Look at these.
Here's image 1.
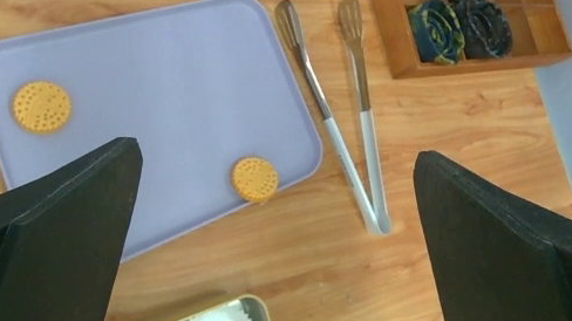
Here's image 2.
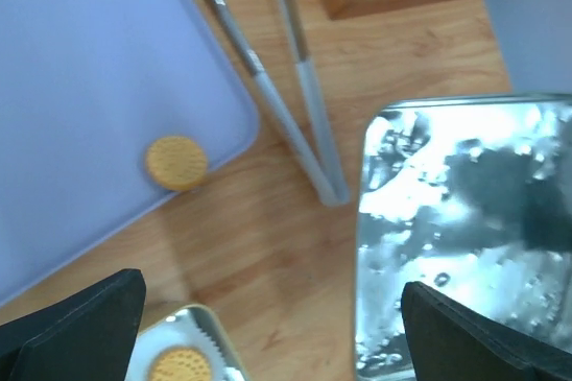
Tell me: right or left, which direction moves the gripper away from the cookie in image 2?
right
